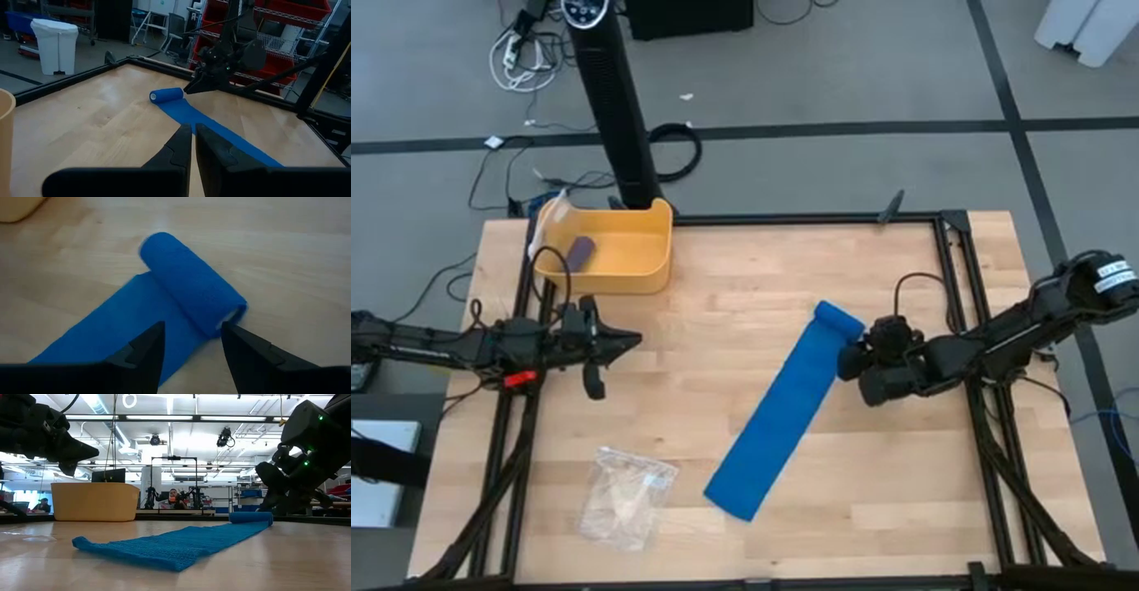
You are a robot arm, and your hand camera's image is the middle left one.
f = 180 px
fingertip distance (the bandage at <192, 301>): 2.3 centimetres
